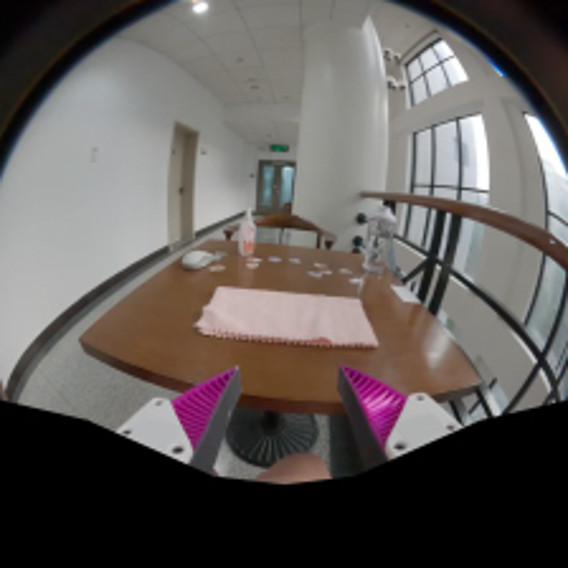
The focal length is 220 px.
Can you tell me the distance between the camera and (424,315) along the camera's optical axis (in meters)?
0.43

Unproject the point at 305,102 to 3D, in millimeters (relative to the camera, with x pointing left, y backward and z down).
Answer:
(-195, -1524, -1669)

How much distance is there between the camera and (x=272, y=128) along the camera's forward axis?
4896mm

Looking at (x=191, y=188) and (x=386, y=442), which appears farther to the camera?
(x=191, y=188)

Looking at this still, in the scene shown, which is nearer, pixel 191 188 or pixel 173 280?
pixel 173 280

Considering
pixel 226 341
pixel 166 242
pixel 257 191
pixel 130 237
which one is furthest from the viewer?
pixel 257 191

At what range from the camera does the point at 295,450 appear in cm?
70.3

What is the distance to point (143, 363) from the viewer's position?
9.52 inches

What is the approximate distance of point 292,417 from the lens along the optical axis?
2.823ft

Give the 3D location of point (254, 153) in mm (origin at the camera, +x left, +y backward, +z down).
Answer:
(1020, -6661, -4472)

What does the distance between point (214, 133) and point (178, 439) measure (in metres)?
5.31

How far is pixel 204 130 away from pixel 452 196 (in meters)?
5.55

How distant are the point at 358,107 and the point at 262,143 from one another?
6.11m

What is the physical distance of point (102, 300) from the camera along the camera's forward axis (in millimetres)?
1667

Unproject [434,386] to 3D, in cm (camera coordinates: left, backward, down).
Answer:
(-21.7, -23.7, 14.9)

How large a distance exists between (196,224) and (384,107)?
3.83 m

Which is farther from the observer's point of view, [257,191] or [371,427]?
[257,191]

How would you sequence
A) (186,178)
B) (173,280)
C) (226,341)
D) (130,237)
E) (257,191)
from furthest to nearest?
(257,191)
(186,178)
(130,237)
(173,280)
(226,341)

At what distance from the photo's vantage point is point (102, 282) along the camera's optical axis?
1.75m

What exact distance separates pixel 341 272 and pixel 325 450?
0.75m

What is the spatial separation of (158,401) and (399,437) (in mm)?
113

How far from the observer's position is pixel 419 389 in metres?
0.24

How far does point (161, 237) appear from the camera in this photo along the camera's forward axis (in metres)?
2.90
